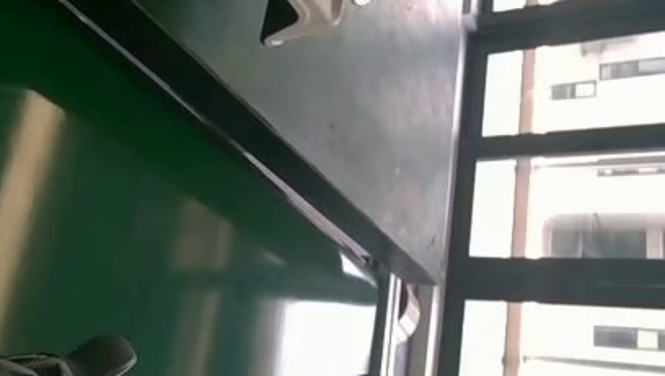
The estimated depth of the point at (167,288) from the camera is 0.45 metres.
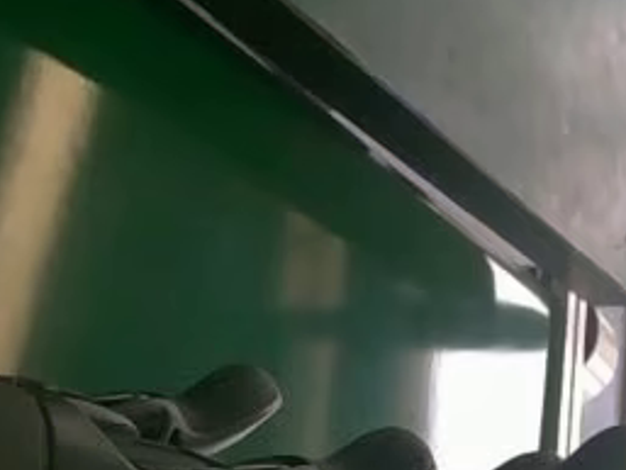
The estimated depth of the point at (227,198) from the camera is 0.45 metres.
